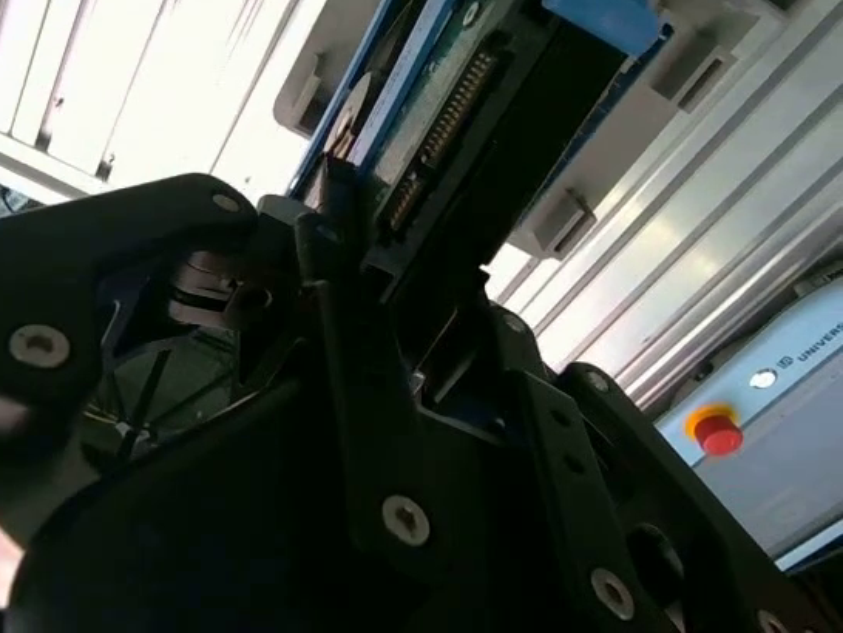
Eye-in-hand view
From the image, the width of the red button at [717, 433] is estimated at 3 cm.
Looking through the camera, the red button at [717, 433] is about 43 cm away.
